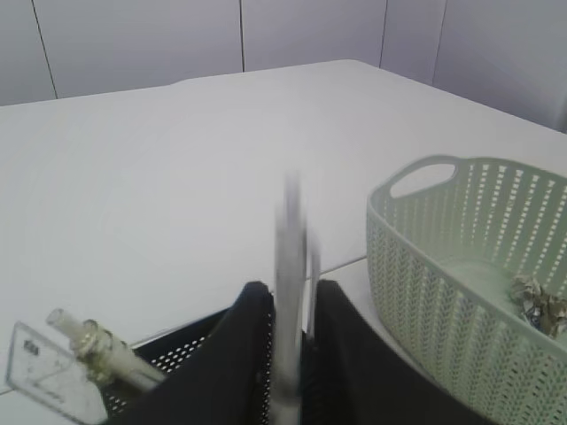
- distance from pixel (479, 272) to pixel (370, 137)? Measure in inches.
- My estimate is 12 in.
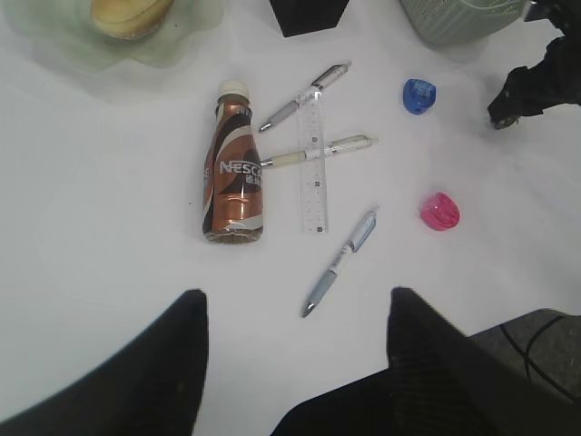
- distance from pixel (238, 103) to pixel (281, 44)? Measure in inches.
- My estimate is 5 in.
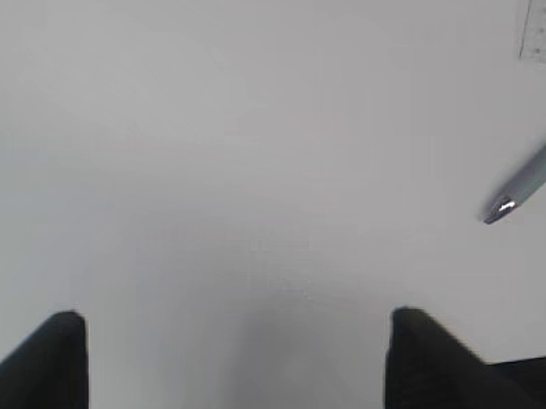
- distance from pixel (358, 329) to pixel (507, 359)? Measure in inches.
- My estimate is 3 in.
